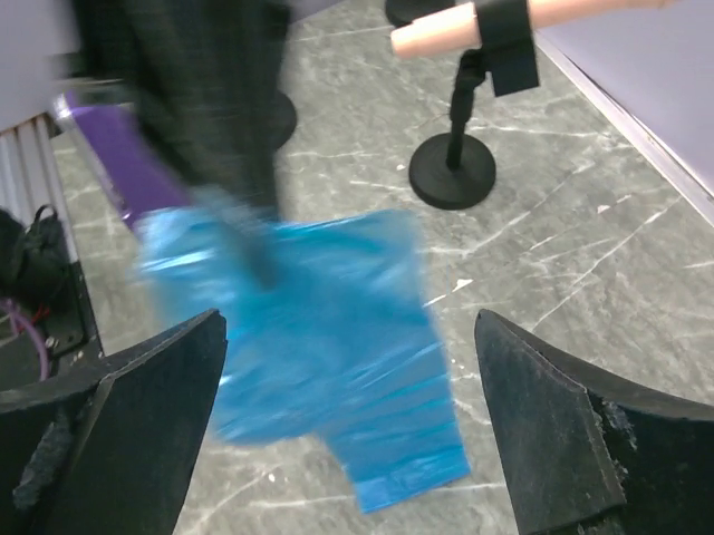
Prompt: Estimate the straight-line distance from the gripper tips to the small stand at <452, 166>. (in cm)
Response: 43.4

